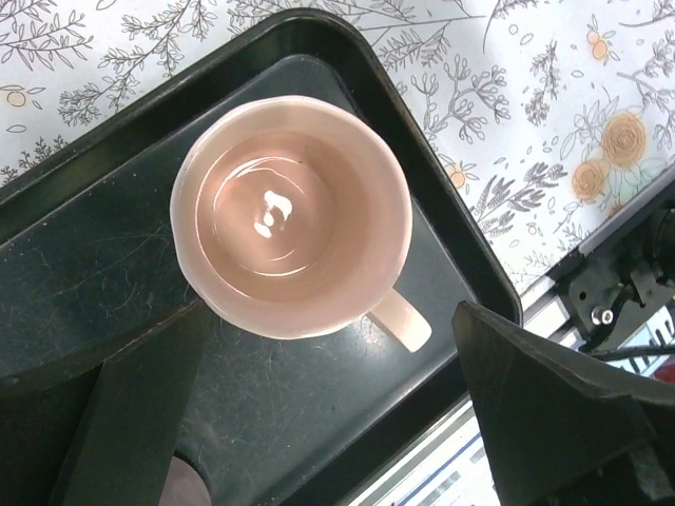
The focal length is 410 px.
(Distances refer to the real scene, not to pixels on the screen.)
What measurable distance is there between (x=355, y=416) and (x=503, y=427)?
0.540 ft

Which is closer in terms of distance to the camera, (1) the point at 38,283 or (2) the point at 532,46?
(1) the point at 38,283

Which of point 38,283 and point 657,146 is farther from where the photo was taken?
point 657,146

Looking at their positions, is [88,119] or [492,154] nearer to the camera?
[88,119]

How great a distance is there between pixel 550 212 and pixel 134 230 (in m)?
0.262

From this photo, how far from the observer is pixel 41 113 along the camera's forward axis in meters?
0.199

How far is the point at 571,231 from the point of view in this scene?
28.7cm

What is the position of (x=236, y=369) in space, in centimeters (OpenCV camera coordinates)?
(-6.0, 6.4, 23.7)

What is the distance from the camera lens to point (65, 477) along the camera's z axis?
2.90 inches

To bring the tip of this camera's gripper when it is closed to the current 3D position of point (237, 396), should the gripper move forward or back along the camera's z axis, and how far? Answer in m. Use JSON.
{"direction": "forward", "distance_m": 0.090}

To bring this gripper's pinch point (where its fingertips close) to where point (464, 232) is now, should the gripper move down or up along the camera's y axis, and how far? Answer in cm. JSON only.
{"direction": "up", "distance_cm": 3.4}

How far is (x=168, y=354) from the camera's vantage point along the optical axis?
0.384 feet

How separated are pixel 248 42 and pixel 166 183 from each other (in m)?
0.083

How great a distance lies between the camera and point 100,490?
8.4 centimetres

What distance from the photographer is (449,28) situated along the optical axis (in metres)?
0.247

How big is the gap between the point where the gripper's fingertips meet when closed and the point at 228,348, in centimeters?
10.9

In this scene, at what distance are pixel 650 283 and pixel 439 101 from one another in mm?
205

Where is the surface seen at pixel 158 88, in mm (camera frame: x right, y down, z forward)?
(-85, -80, 190)

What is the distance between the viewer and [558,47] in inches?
10.55

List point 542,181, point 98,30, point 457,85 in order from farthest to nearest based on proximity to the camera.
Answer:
point 542,181 > point 457,85 > point 98,30

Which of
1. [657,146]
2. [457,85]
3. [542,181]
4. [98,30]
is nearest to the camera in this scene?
[98,30]

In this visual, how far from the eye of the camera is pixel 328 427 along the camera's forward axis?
0.256m

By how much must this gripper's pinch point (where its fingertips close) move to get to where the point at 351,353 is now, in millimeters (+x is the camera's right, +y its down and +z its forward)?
(11, 40, 105)

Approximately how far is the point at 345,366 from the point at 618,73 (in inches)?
10.82

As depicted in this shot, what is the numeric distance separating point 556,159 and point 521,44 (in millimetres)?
78

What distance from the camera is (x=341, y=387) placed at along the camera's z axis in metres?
0.255

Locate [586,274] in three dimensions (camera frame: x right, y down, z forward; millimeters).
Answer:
(172, 11, 283)
